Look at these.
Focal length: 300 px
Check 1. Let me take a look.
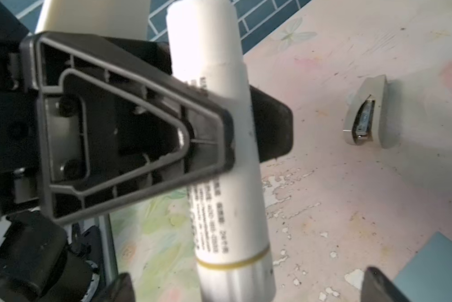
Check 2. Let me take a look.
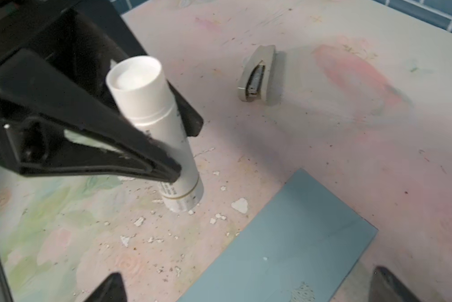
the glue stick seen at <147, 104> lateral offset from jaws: 0.035 m left.
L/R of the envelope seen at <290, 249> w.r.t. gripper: Right.
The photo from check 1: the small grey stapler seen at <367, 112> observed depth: 0.409 m.
